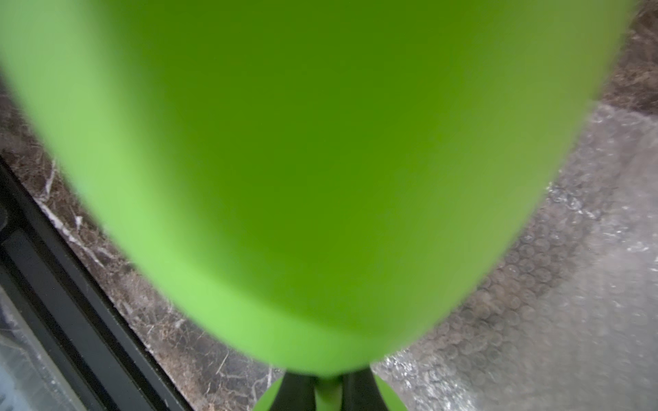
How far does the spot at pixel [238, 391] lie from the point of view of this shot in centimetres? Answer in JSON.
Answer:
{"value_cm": 18.4}
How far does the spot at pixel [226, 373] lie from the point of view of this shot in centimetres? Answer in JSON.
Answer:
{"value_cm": 18.6}
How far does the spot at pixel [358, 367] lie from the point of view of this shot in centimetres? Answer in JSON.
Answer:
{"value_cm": 7.1}
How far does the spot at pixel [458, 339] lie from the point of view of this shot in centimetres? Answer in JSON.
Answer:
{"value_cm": 18.0}
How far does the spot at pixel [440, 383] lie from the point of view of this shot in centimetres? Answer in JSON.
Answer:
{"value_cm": 17.6}
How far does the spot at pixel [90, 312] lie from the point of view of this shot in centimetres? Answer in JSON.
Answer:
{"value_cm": 19.7}
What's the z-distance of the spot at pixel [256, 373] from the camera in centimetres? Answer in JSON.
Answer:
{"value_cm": 18.5}
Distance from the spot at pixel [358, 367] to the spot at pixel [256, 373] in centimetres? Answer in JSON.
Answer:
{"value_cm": 15.5}
